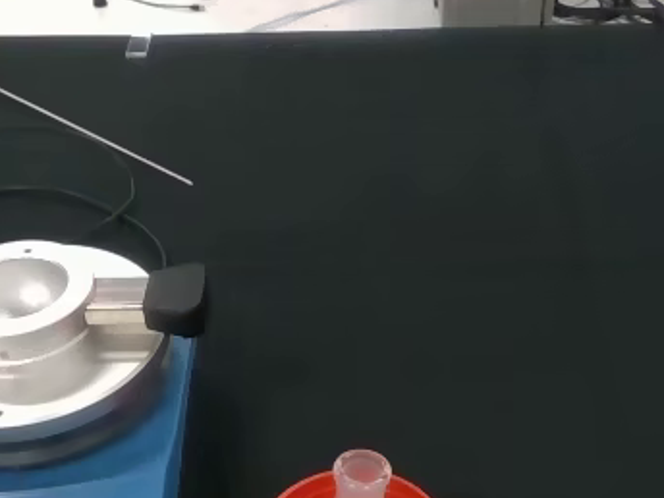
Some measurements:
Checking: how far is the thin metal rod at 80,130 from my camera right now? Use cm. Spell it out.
Ninety-five centimetres.

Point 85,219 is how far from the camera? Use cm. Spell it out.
Eighty-five centimetres.

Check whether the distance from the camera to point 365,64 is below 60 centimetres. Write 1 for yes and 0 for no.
0

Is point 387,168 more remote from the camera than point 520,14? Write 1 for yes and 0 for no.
0

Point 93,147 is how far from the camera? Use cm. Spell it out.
Ninety-three centimetres.

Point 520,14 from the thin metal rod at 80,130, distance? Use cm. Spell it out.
One hundred sixty-eight centimetres.

